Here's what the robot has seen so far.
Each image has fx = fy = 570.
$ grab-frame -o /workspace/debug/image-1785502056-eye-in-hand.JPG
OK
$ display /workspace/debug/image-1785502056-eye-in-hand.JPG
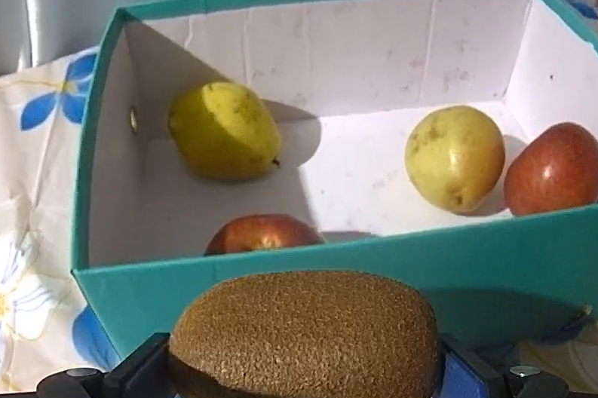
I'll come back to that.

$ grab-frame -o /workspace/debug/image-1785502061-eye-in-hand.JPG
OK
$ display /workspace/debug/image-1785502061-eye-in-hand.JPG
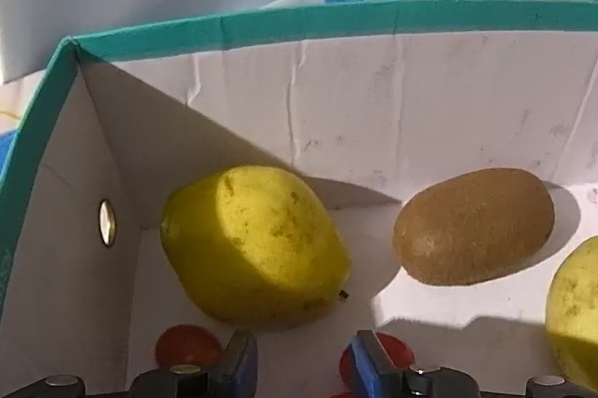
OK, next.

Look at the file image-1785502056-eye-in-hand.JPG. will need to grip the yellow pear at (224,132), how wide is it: 6.1 centimetres
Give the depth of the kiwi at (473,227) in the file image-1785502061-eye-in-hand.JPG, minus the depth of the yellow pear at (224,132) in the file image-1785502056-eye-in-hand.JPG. -12.0 centimetres
